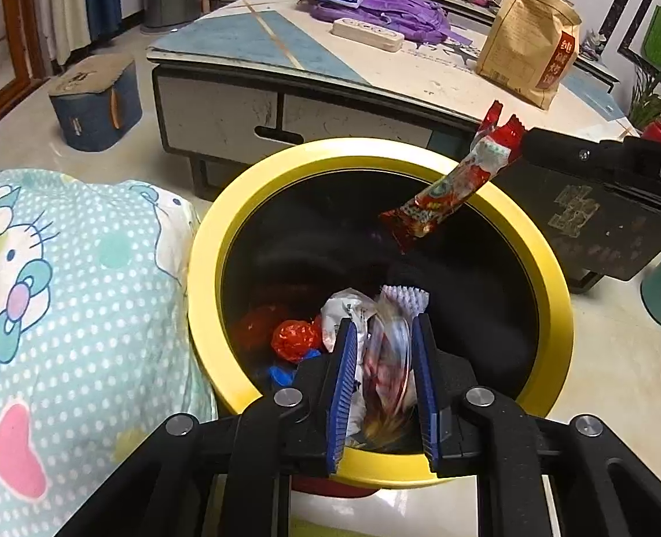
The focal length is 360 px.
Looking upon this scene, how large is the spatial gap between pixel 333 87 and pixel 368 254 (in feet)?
1.146

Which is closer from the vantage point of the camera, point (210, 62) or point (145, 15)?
point (210, 62)

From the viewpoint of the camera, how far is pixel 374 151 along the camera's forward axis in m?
0.300

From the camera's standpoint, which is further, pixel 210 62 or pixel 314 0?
pixel 314 0

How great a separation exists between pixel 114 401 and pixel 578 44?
0.853 metres

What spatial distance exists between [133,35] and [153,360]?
7.728 feet

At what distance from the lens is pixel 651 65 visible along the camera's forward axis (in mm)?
1203

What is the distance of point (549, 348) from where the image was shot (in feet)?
0.692

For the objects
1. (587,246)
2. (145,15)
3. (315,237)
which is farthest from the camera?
(145,15)

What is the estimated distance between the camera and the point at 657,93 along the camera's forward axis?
1.224 meters

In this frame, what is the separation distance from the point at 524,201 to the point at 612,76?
4.567 feet

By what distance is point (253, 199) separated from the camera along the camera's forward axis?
0.261m

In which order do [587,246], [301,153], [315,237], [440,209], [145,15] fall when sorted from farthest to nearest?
[145,15] → [587,246] → [315,237] → [301,153] → [440,209]

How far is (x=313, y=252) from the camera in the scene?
1.199ft

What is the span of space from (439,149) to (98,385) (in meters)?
0.643

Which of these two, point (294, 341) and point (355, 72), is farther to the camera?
point (355, 72)

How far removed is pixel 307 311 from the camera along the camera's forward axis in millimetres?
428

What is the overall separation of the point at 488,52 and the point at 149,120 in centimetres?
113.5

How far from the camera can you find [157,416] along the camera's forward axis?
0.130 metres

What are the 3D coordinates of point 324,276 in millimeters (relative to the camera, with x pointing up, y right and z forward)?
(-9, -7, 402)

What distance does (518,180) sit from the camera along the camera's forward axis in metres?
0.608

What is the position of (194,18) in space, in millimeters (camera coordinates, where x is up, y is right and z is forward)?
(1529, -926, 1728)

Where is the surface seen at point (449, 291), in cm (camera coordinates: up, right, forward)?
(-2.5, 12.5, 36.2)
